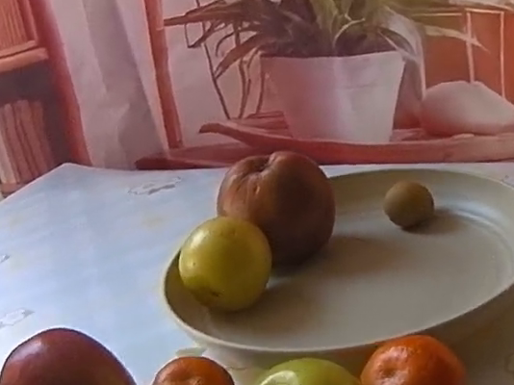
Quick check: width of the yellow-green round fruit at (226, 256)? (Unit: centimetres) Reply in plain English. Close to 4.6 centimetres.
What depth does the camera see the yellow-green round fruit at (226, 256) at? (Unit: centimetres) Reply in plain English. The depth is 34.3 centimetres.
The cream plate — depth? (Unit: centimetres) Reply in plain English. It's roughly 36.6 centimetres from the lens.
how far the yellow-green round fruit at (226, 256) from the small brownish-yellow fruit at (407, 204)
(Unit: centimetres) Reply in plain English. 11.7 centimetres or so.
